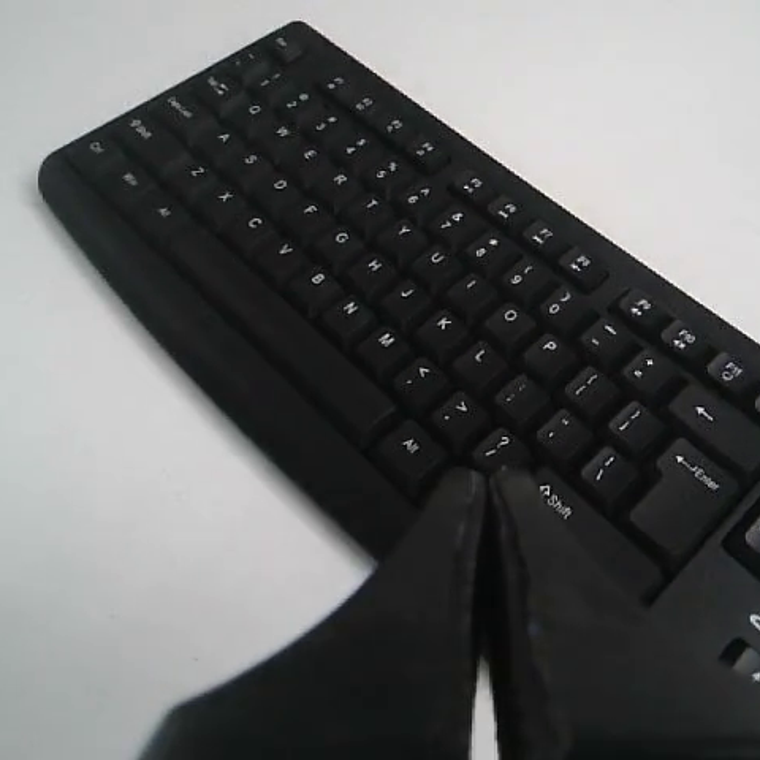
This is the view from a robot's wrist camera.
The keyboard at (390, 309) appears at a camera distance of 27.8 centimetres.
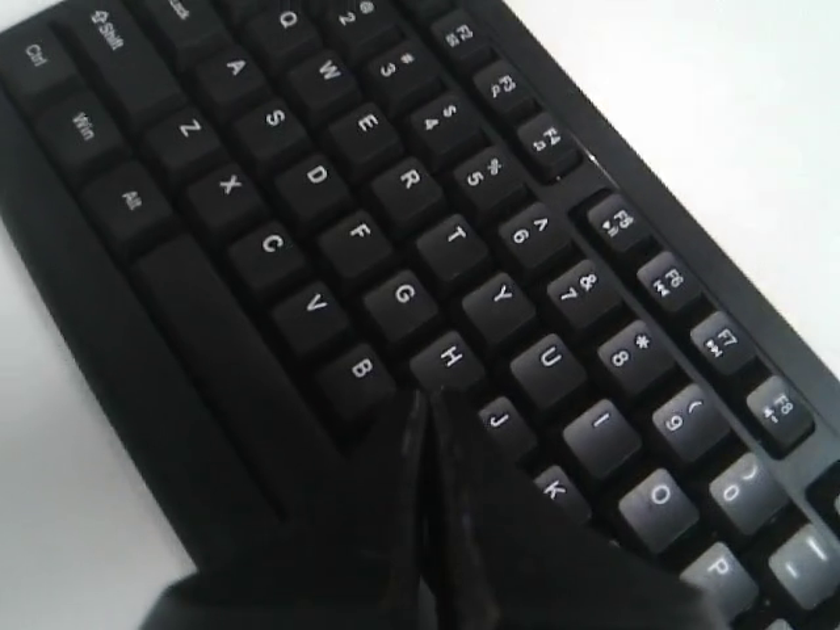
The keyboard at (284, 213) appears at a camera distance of 16.1 centimetres.
